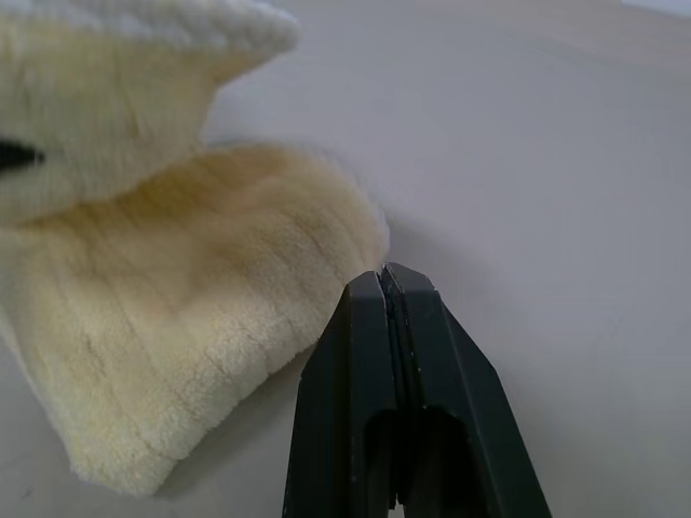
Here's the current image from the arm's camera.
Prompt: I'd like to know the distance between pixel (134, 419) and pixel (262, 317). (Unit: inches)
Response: About 1.5in.

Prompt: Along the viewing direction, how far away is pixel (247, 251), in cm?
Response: About 11.6cm.

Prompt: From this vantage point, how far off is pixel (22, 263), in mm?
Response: About 119mm.

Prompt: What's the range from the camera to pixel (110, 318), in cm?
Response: About 10.9cm.

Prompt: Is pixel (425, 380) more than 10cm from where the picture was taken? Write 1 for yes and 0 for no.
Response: 0

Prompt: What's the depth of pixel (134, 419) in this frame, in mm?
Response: About 97mm.

